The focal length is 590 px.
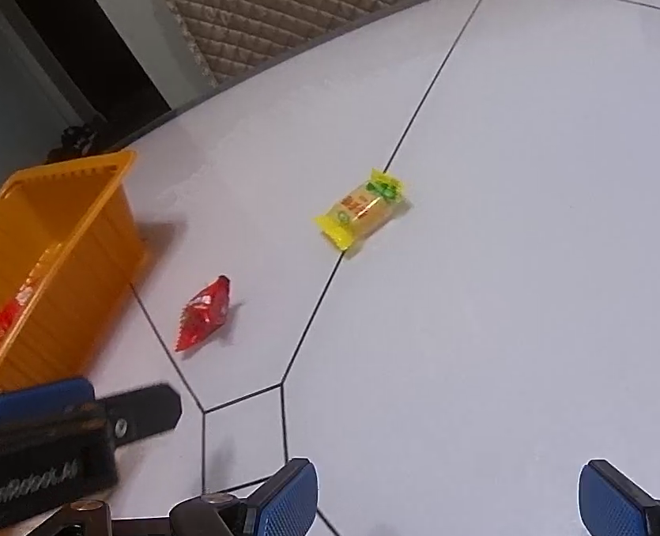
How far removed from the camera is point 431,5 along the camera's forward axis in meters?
0.463

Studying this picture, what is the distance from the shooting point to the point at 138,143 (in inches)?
21.44

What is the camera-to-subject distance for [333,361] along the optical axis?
26.0cm

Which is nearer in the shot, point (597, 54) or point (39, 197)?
point (597, 54)

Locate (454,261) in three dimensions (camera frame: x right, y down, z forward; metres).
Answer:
(0.056, -0.003, 0.265)

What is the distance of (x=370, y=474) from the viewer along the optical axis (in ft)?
0.711

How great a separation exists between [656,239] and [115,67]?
10.326 ft

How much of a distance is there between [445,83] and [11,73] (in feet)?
9.597

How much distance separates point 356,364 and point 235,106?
0.310m

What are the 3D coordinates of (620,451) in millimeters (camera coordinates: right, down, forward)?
(97, 62, 175)

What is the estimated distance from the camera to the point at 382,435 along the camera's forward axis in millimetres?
226

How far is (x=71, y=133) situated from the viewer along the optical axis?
2866 millimetres

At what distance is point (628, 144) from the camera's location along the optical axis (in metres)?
0.264

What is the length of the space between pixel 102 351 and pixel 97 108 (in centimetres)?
309.9

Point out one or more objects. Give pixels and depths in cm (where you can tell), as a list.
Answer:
- red candy [203, 314]: 29.4 cm
- orange tray [55, 249]
- yellow candy [363, 205]: 29.8 cm

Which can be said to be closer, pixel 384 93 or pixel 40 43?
pixel 384 93

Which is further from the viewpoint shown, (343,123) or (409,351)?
(343,123)

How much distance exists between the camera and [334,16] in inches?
40.71
